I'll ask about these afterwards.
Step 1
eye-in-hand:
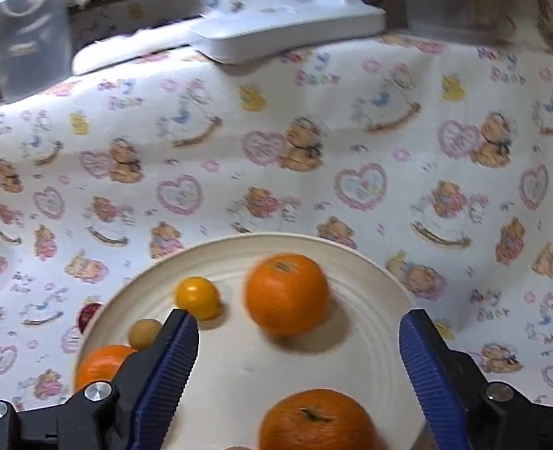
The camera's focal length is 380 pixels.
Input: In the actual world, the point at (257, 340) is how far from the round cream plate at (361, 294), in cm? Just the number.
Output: 6.9
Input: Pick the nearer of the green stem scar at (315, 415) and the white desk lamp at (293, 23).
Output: green stem scar
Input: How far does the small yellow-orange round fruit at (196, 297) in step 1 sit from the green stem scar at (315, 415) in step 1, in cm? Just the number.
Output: 11.4
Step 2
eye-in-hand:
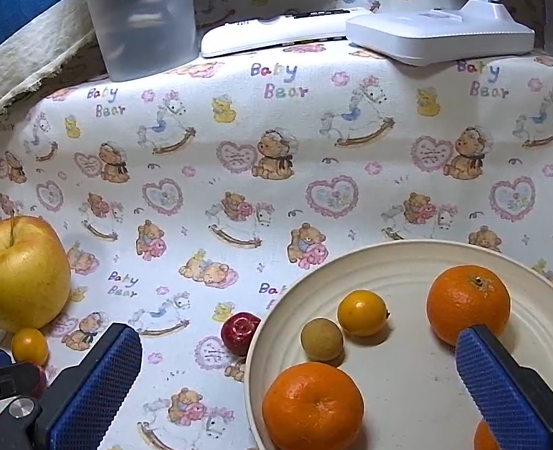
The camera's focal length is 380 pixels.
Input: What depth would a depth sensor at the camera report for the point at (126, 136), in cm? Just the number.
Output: 26.5
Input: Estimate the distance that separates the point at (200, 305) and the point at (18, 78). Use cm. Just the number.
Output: 23.6
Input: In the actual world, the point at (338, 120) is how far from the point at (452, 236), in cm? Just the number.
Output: 11.9
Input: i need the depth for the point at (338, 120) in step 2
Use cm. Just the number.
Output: 23.4
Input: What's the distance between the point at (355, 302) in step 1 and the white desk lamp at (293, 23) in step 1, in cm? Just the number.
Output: 17.5
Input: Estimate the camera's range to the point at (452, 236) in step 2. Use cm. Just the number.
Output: 25.6
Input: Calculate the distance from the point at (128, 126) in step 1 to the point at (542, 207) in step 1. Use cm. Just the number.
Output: 30.8
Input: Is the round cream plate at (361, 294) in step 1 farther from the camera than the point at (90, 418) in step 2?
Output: yes
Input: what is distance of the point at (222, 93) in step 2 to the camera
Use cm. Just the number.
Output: 23.9
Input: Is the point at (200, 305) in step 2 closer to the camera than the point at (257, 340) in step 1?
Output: no
